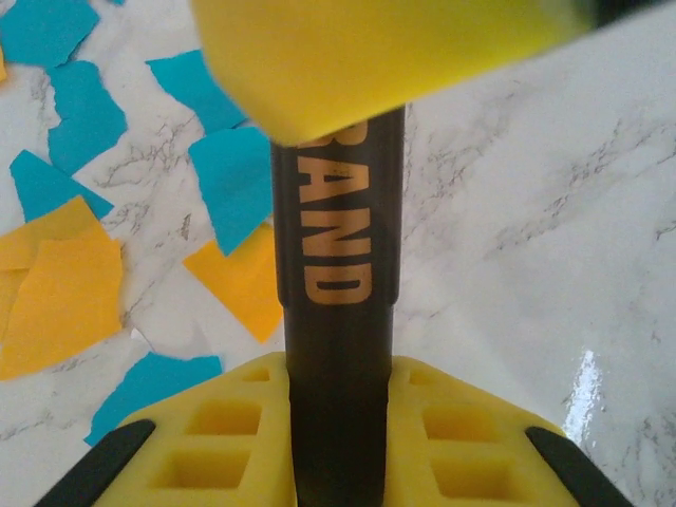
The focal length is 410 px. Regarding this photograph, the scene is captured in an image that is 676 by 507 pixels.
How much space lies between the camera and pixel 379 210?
67mm

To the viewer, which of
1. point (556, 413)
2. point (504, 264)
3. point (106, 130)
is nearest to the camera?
point (556, 413)

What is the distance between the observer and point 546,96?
228 mm

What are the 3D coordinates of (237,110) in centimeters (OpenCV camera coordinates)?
(-5.7, -8.1, 23.8)

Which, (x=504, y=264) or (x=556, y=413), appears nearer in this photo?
(x=556, y=413)

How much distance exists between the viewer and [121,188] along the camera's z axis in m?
0.23

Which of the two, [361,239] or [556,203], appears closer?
[361,239]

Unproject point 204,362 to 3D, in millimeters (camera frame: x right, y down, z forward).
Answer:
(-64, 54, 200)

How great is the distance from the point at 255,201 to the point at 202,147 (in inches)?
1.85

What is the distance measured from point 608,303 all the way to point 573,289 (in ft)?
0.06

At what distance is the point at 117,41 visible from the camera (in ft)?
0.85

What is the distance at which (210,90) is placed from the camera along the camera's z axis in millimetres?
244

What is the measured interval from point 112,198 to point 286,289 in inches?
7.87

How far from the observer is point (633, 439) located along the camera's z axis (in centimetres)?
17.7

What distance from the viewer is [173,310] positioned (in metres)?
0.21

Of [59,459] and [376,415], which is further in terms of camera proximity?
[59,459]

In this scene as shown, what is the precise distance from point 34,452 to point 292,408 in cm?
19.2

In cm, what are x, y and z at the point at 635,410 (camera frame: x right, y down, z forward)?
(13.2, 7.0, 18.0)

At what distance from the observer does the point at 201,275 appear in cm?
21.2

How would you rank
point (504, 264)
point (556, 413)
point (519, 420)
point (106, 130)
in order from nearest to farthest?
point (519, 420) → point (556, 413) → point (504, 264) → point (106, 130)

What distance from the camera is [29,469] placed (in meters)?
0.19

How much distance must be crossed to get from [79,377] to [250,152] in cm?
14.4
